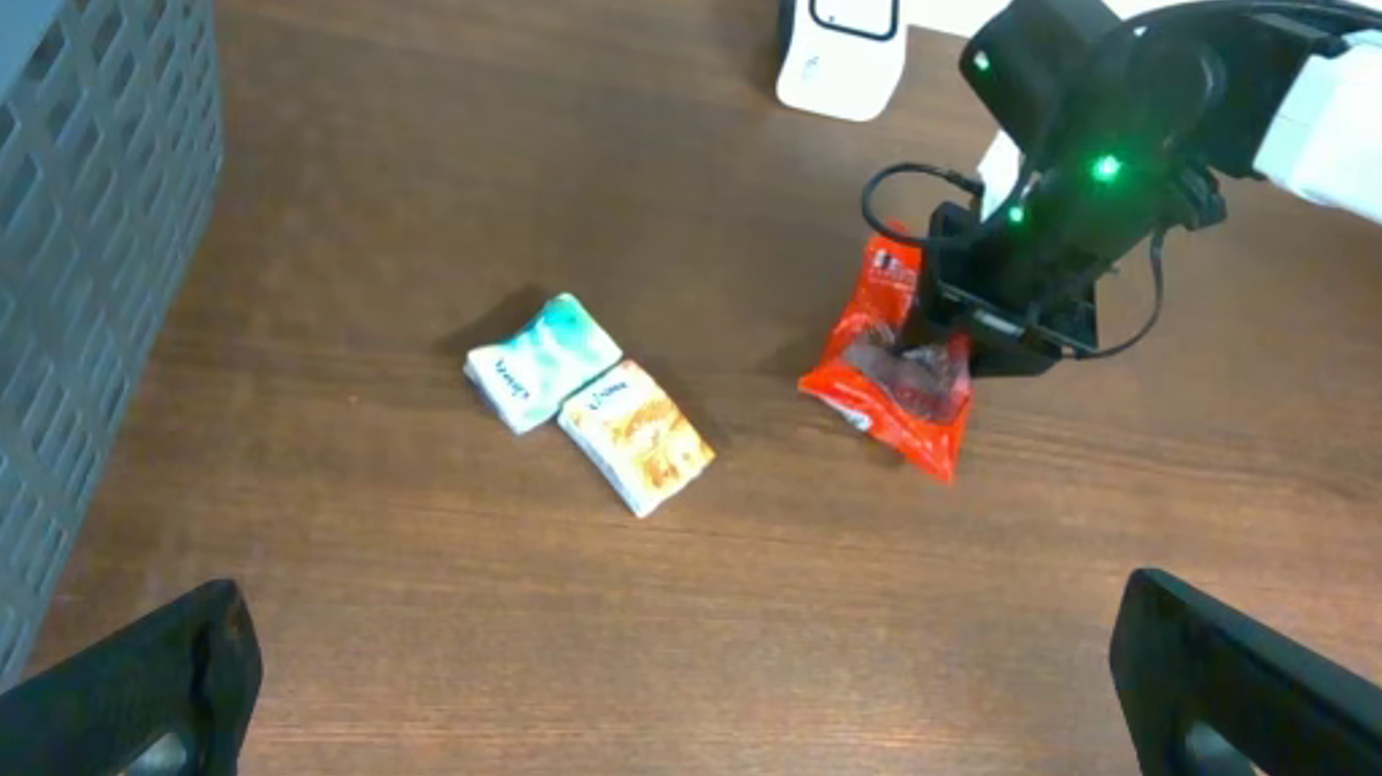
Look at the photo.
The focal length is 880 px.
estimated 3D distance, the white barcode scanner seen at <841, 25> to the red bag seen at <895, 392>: 29.2 cm
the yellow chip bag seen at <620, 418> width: 5.4 cm
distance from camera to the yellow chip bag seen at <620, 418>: 48.4 cm
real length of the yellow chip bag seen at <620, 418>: 7.6 cm
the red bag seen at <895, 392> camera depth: 52.2 cm
